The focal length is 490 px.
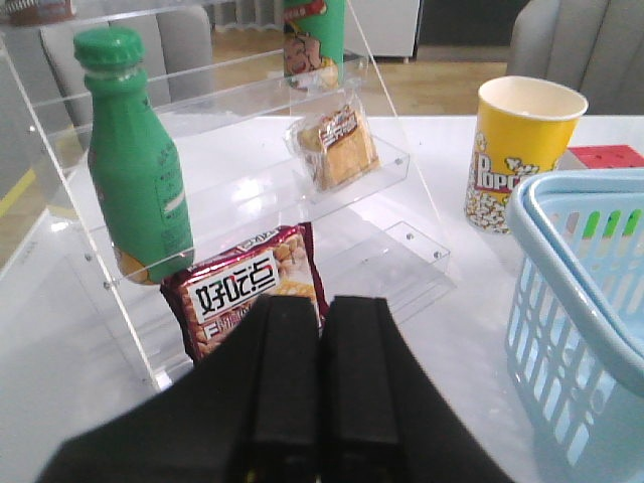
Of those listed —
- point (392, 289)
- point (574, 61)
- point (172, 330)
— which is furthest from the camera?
point (574, 61)

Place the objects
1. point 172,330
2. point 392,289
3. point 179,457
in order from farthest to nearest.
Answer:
point 392,289, point 172,330, point 179,457

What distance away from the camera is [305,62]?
51.7 cm

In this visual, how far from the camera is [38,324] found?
0.518 meters

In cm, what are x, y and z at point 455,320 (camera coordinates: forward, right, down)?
(53.2, 14.2, 10.9)

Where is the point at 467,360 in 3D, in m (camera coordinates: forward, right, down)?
(0.490, 0.143, 0.140)

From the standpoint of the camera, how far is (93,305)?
542 mm

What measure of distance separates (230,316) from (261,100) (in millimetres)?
209

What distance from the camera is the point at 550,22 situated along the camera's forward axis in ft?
5.037

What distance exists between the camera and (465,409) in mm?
447

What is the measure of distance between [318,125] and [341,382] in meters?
0.432

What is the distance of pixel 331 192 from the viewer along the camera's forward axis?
1.693ft

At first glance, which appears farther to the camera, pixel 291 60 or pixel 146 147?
pixel 291 60

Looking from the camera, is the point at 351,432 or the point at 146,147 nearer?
the point at 351,432

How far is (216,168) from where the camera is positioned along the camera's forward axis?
779 millimetres

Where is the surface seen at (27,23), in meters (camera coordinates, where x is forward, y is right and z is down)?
(0.409, -0.243, -0.161)

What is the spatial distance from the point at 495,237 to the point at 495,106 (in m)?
0.180

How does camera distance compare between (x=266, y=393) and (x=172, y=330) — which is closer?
(x=266, y=393)

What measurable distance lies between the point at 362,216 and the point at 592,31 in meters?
1.282

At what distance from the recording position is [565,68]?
5.250 ft

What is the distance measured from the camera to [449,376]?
1.556ft

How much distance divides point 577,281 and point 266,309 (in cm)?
27.3

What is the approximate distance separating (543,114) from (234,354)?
0.622 meters
